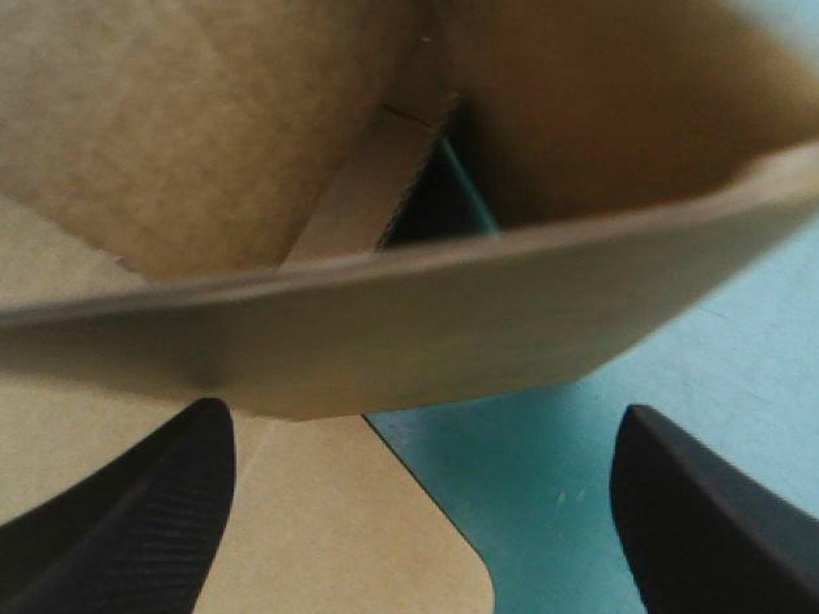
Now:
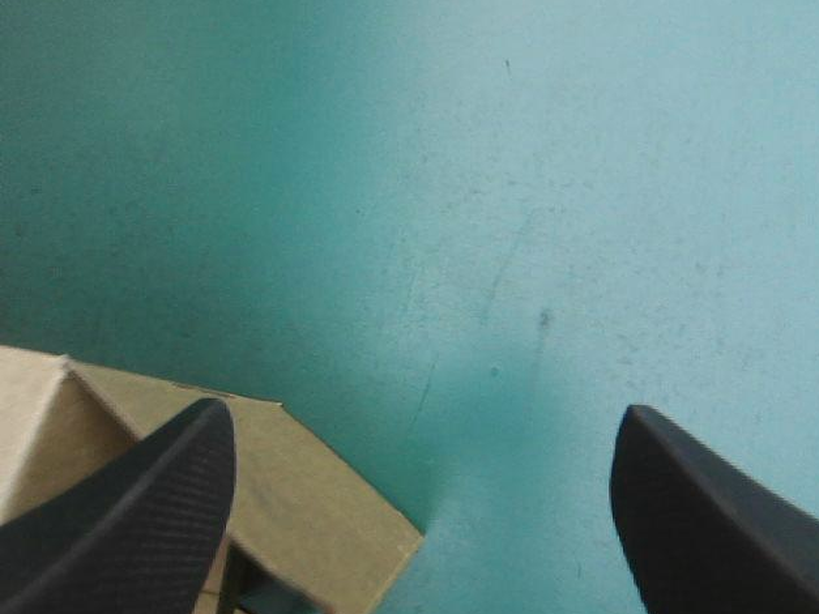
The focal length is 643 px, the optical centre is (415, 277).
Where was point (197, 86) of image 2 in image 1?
out of view
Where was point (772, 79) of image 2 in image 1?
out of view
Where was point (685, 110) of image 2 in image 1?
out of view
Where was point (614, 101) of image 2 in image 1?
out of view
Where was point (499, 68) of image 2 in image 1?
out of view
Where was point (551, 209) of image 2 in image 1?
out of view
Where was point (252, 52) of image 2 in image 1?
out of view
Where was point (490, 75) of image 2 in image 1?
out of view
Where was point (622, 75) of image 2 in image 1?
out of view
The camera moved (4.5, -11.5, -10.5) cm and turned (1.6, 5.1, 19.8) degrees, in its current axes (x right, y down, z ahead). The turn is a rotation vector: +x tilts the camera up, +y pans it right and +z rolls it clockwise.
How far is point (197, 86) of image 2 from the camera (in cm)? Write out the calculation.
Match in image 1: out of view, so can't triangulate
Depth ~ 38.4 cm
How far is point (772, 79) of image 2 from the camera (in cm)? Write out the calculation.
Match in image 1: out of view, so can't triangulate
Depth ~ 34.2 cm
